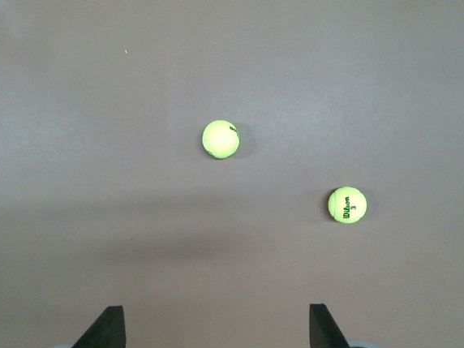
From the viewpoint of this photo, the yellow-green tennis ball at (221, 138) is 0.548 metres away.
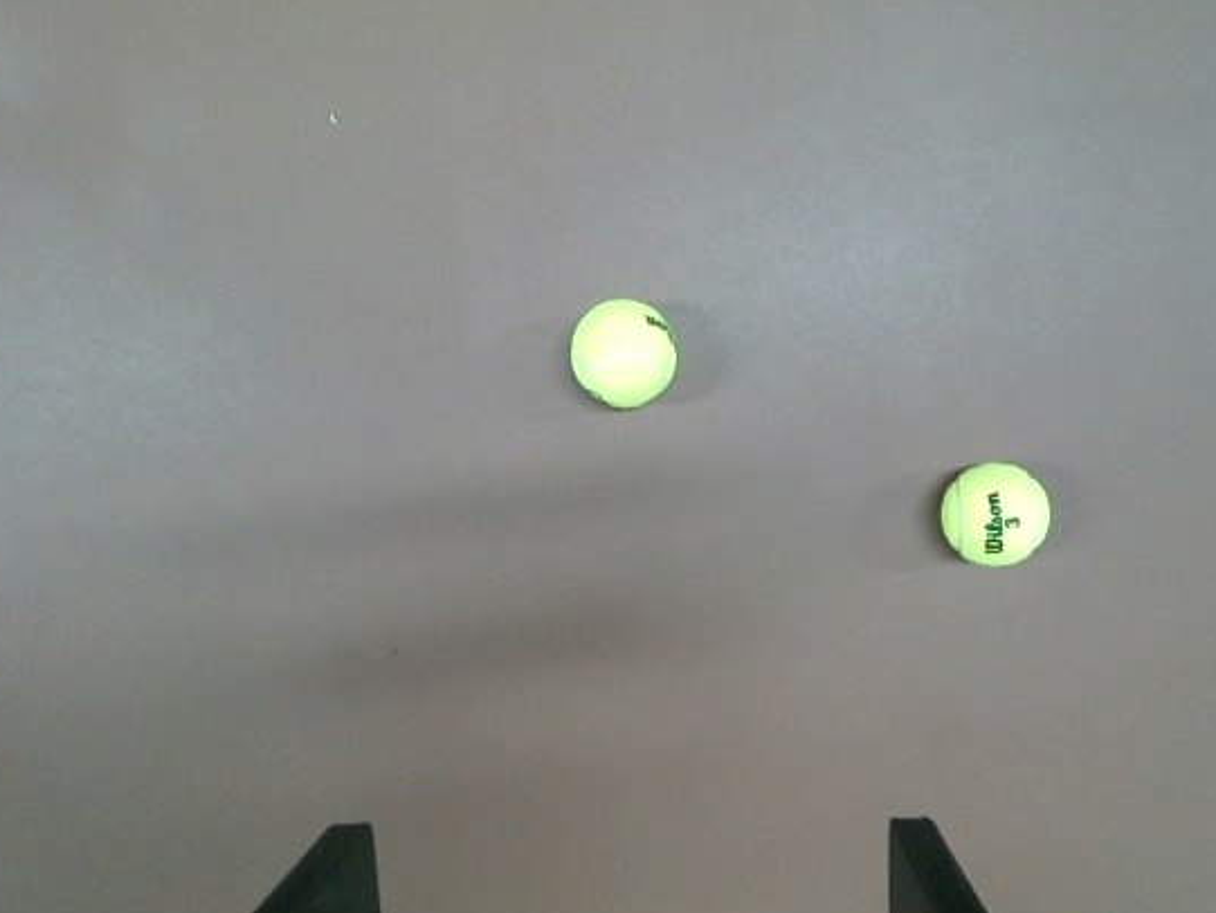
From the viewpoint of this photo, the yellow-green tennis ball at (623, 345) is 0.531 metres away.
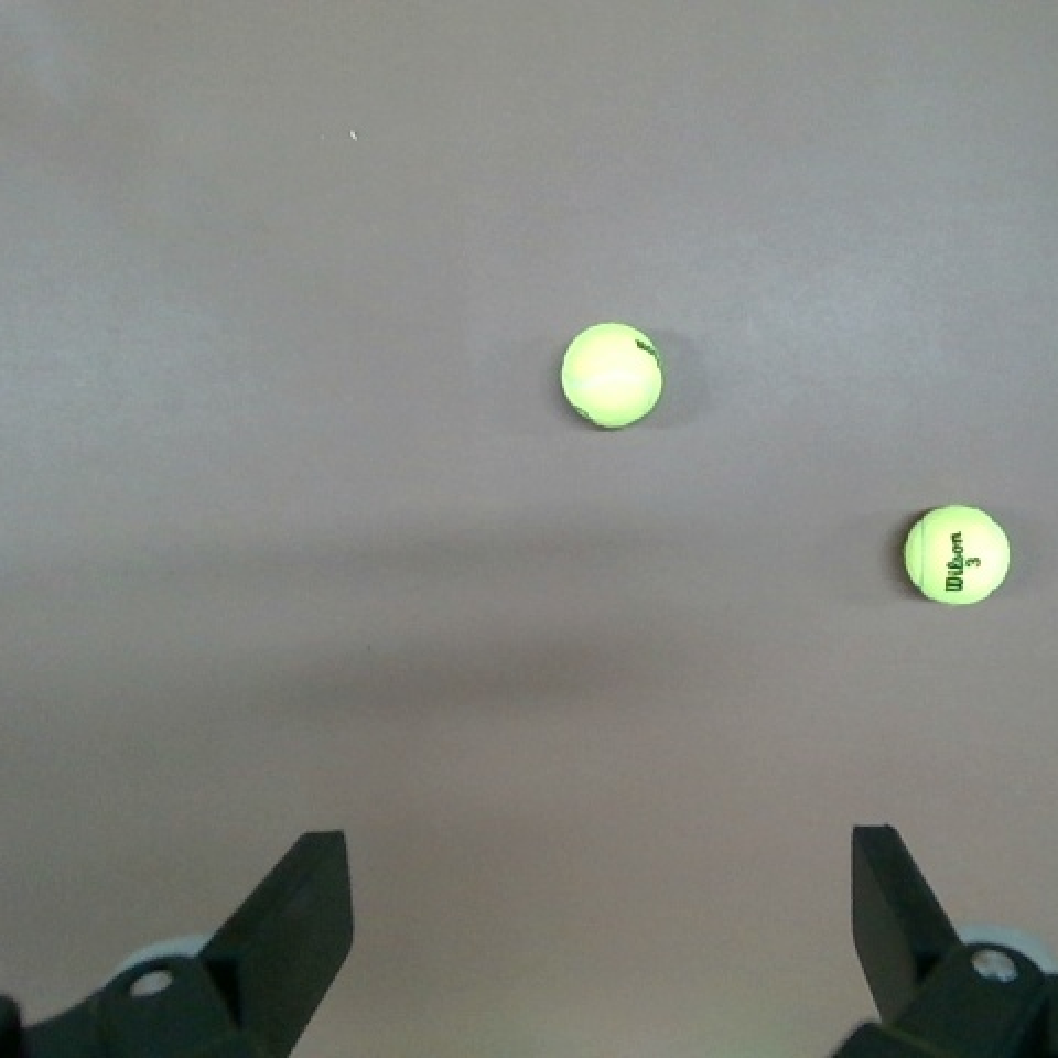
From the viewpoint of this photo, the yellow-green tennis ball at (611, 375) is 0.546 metres away.
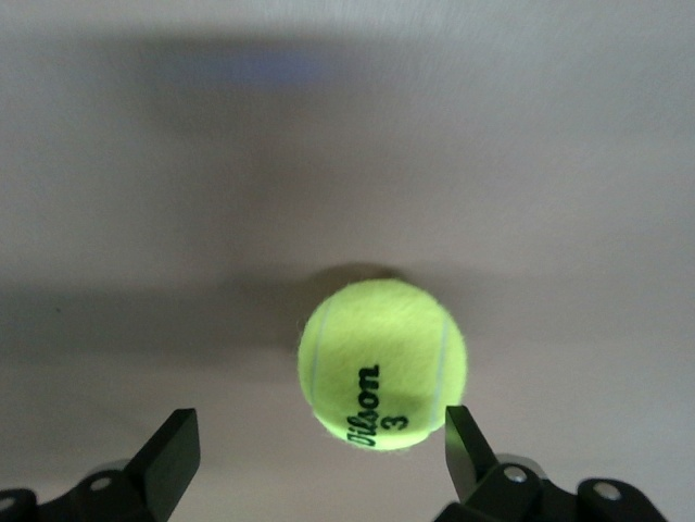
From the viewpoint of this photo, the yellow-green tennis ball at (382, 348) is 0.151 metres away.
